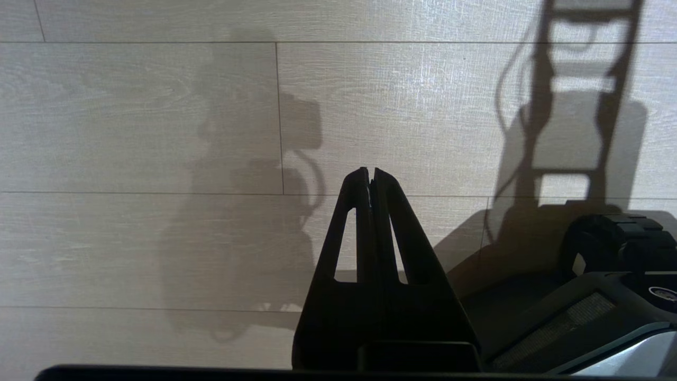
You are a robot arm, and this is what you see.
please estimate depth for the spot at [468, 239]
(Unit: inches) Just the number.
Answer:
19.6
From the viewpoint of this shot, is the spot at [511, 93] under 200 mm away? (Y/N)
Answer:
N
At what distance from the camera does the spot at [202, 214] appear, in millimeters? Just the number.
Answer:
495
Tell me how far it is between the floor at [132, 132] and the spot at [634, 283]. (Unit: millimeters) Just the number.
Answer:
585
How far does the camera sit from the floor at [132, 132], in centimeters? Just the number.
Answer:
45.8
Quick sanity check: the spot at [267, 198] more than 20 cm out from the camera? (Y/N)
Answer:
Y
